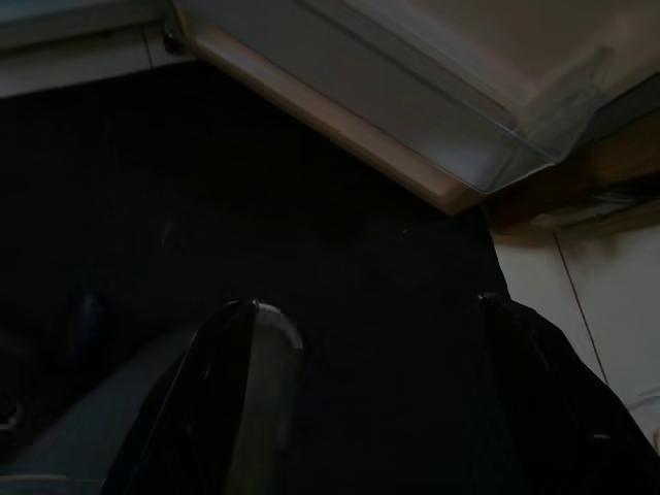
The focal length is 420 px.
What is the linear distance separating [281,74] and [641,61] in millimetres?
376

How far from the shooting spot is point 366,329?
1.964 ft

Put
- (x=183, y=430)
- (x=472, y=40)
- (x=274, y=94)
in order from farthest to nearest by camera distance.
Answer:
(x=274, y=94) > (x=472, y=40) > (x=183, y=430)

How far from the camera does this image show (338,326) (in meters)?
0.593

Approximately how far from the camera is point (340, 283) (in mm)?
602

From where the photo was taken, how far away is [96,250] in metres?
0.582

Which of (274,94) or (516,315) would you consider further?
(274,94)

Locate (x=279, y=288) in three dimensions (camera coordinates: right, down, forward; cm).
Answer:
(-7.1, 6.4, 59.1)

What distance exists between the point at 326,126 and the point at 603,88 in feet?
1.054

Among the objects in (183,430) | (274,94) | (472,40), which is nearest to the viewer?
(183,430)

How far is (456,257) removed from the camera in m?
0.633

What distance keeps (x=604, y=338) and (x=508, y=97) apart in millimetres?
506

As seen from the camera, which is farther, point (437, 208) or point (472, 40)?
point (437, 208)

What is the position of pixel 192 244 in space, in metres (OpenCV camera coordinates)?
(-0.196, 0.003, 0.594)

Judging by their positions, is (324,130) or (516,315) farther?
(324,130)

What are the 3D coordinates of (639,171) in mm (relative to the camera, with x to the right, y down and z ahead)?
(273, -63, 368)

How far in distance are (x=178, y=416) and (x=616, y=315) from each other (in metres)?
0.770

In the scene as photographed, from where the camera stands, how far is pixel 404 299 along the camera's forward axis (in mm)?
613

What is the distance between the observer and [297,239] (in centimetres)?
60.3

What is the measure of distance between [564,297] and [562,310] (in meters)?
0.022

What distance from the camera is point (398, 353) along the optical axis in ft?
1.972

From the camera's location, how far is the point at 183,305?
22.73 inches

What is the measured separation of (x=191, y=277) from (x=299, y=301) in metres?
0.156
